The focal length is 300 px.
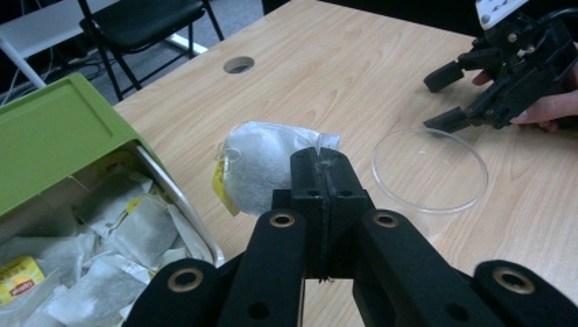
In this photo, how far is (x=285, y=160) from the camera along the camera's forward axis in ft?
0.411

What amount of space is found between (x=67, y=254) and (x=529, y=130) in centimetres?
45.0

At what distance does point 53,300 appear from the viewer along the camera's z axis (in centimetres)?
19.3

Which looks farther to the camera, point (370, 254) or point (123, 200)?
point (123, 200)

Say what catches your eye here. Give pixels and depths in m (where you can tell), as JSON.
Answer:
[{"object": "clear round dish", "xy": [430, 169]}, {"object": "white tea bag", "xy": [263, 164], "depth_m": 0.126}]

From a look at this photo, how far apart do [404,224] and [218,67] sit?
17.95 inches

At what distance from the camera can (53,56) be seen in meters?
1.751

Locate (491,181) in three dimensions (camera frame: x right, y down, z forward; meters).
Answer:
(0.197, 0.018, 0.287)

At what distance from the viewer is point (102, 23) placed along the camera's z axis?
3.372ft

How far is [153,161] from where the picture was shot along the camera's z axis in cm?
18.2

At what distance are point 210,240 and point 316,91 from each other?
9.99 inches

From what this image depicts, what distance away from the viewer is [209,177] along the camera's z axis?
0.327 m

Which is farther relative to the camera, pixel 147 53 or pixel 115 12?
pixel 147 53

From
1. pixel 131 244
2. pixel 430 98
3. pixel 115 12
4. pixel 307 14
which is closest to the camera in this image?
pixel 131 244

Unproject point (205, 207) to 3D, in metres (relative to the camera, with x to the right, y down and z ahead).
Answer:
(-0.086, 0.045, 0.302)

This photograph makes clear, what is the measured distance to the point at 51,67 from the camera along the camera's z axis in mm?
1760

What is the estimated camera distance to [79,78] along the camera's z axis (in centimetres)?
23.9

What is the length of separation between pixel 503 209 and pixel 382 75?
229 mm
